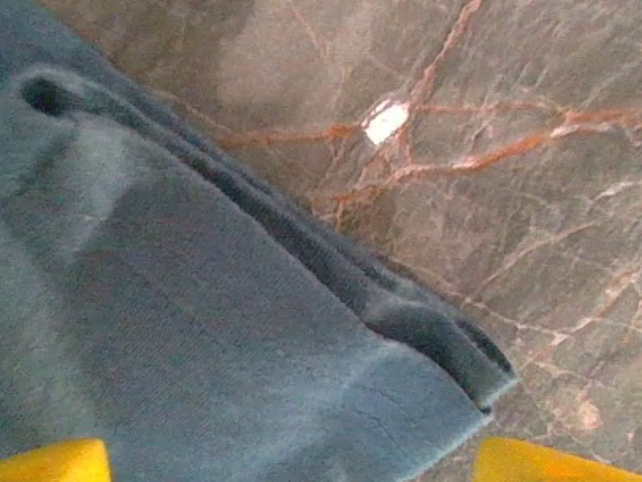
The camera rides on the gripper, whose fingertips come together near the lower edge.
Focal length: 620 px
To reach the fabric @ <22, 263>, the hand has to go left.
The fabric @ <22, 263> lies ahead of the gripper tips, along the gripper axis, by 13 millimetres.
